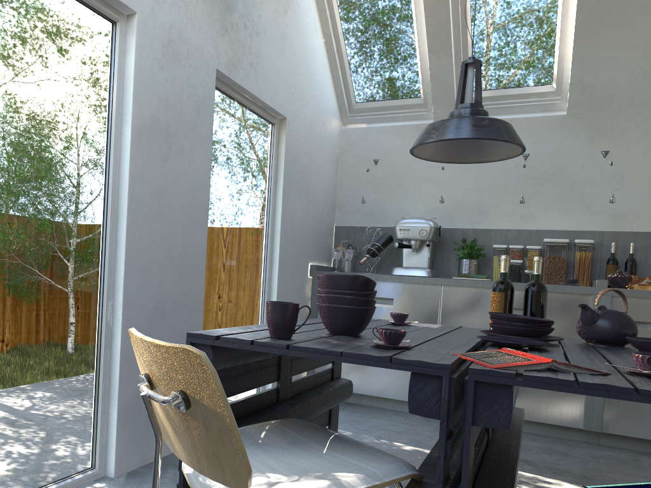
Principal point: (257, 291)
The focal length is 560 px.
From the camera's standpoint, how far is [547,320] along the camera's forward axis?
2058 millimetres

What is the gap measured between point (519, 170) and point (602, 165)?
22.0 inches

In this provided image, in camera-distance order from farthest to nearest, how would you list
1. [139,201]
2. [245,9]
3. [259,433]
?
[245,9]
[139,201]
[259,433]

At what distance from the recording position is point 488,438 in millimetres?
1946

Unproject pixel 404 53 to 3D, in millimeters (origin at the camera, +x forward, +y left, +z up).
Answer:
(4510, -1214, 1934)

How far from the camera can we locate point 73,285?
239cm

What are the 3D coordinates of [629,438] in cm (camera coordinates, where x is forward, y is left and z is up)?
(365, -244, -96)

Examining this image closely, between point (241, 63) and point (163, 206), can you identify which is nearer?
point (163, 206)

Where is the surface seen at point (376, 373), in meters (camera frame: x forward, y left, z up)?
(4.34, -0.93, -0.64)

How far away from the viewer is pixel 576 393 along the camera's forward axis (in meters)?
1.23

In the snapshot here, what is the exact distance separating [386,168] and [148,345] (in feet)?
13.0

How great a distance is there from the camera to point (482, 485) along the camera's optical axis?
1.54 meters

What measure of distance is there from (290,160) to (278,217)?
1.47ft

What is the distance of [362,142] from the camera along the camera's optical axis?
4.95 metres

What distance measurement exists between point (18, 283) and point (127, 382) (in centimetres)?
72

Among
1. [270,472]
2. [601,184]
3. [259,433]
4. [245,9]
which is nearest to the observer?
[270,472]

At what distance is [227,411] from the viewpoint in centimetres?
117

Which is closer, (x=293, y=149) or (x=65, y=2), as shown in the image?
(x=65, y=2)

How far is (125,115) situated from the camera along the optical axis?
8.31 feet

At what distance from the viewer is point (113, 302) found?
8.42 feet

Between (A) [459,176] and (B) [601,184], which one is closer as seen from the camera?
(B) [601,184]

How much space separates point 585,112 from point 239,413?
12.4ft

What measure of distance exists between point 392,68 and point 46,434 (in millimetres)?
3949
